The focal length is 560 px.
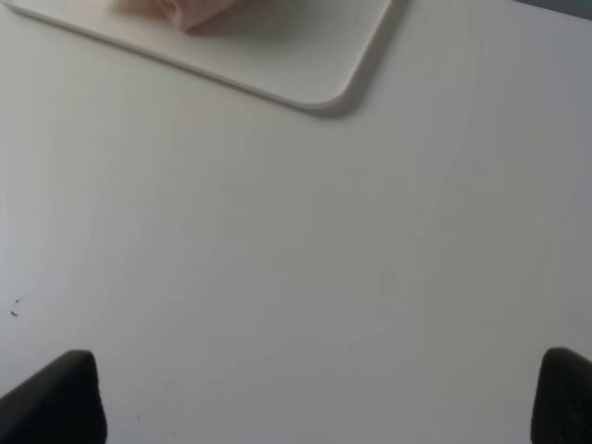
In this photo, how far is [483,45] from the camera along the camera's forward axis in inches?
21.50

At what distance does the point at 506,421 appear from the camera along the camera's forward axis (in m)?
0.379

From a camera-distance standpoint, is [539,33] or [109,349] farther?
[539,33]

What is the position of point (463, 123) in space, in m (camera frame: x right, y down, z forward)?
(0.151, -0.092, 0.500)

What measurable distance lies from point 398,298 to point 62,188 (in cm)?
28.4

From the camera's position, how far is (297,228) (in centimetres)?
44.6

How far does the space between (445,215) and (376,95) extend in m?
0.134

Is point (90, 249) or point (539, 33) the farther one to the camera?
point (539, 33)

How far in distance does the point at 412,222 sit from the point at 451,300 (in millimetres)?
70

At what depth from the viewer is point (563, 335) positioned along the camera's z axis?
16.10 inches

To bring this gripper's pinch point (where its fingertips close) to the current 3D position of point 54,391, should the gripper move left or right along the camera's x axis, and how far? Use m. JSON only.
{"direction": "left", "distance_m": 0.047}

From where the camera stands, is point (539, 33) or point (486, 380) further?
point (539, 33)

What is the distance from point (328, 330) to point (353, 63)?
26.4cm

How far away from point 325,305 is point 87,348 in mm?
172

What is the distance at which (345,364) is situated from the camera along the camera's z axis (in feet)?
1.294

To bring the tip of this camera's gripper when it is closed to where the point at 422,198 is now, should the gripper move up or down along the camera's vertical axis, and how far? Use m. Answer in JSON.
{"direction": "up", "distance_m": 0.054}

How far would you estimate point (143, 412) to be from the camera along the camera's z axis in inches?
14.78

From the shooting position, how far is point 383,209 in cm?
45.6

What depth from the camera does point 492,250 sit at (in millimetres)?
441

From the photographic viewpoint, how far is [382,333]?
0.406m

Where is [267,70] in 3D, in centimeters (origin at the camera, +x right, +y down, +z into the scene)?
(-2.5, -14.6, 52.5)

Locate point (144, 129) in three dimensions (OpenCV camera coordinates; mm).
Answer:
(-131, -85, 491)

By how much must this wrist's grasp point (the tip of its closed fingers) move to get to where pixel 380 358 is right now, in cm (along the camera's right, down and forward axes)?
(5.7, 6.3, 27.8)

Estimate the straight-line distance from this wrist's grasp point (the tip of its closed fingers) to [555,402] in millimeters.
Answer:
47

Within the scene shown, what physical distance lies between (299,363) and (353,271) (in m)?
0.083
